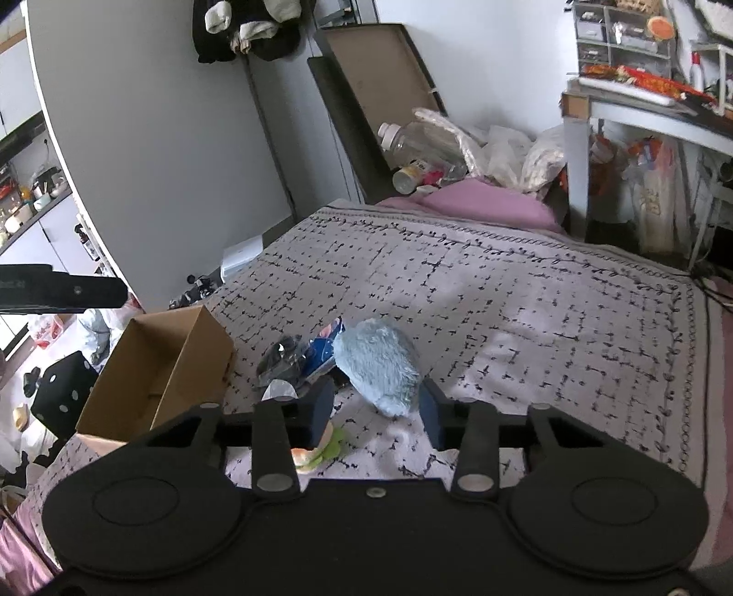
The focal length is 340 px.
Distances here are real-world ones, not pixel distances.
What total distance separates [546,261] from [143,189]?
137.8cm

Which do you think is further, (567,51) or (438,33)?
(438,33)

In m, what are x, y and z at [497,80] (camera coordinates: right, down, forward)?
(0.331, -0.607, 0.749)

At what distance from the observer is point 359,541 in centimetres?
4.3

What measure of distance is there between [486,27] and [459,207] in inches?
22.48

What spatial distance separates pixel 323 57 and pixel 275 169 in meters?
0.998

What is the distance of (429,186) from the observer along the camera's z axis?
74.8 centimetres

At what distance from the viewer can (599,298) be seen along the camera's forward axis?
0.355m

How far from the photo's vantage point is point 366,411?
33.0cm

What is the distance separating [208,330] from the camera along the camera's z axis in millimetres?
378

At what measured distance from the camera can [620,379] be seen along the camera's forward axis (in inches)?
10.76

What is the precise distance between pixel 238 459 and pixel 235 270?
111.6cm

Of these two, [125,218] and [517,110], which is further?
[125,218]

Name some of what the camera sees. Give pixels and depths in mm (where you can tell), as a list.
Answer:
- patterned bedspread (504, 294): 402 mm
- blue packet (328, 349)
- blue plush toy (380, 367): 294 mm

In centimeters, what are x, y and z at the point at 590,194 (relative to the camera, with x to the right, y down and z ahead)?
(42.8, -21.8, 56.3)

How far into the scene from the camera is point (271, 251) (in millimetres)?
619

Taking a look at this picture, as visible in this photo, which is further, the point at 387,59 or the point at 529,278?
the point at 387,59

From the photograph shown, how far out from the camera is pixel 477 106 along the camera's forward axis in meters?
0.839
